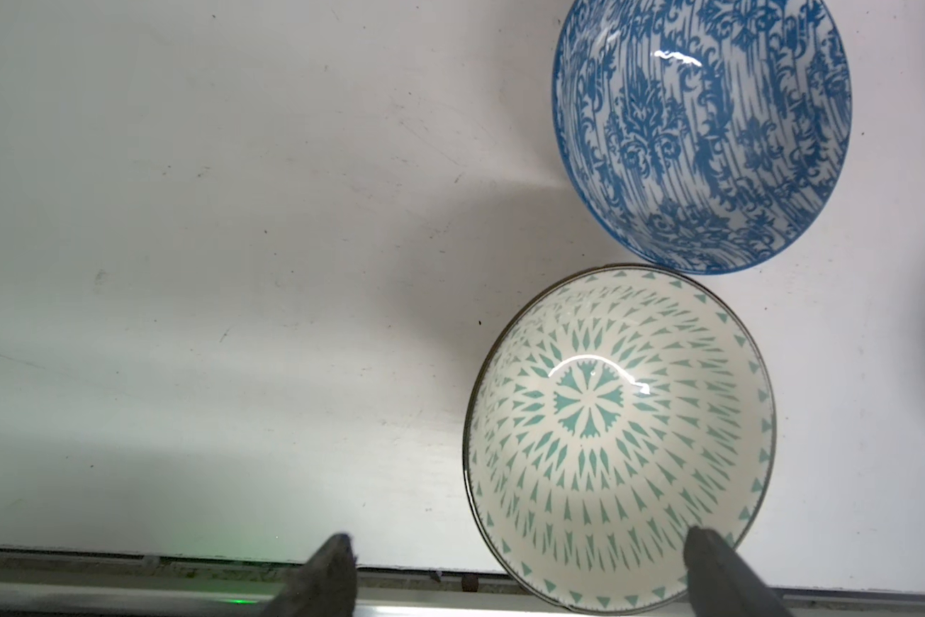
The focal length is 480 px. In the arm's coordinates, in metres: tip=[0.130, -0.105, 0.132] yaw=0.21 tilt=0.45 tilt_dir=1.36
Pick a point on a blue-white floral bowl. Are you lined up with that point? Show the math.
Blue-white floral bowl: at (703, 86)
Going straight down, the gripper lands at: (489, 426)
Gap right in the picture: about 0.105 m
Gap up in the picture: about 0.126 m
Picture right, in the arm's axes = (cos(yaw), sin(yaw)) = (cos(0.21), sin(0.21)) = (0.978, 0.208)
Picture up, in the arm's axes = (-sin(yaw), cos(yaw)) = (-0.208, 0.978)
Move = gap right * picture right + gap up * picture up = 0.105 * (0.978, 0.208) + 0.126 * (-0.208, 0.978) = (0.076, 0.145) m
Target = tip + move = (0.130, -0.105) + (0.076, 0.145) = (0.206, 0.040) m
Length of the move = sqrt(0.076^2 + 0.145^2) = 0.164 m
Lined up (within 0.02 m)? 0.164 >= 0.02, so no
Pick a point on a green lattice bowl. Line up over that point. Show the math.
Green lattice bowl: at (623, 418)
Going straight down, the gripper lands at: (489, 426)
Gap right in the picture: about 0.069 m
Gap up in the picture: about -0.018 m
Picture right, in the arm's axes = (cos(yaw), sin(yaw)) = (cos(0.21), sin(0.21)) = (0.978, 0.208)
Picture up, in the arm's axes = (-sin(yaw), cos(yaw)) = (-0.208, 0.978)
Move = gap right * picture right + gap up * picture up = 0.069 * (0.978, 0.208) + (-0.018) * (-0.208, 0.978) = (0.071, -0.003) m
Target = tip + move = (0.130, -0.105) + (0.071, -0.003) = (0.201, -0.108) m
Length of the move = sqrt(0.071^2 + (-0.003)^2) = 0.071 m
Lined up already (within 0.02 m)? 0.071 >= 0.02, so no
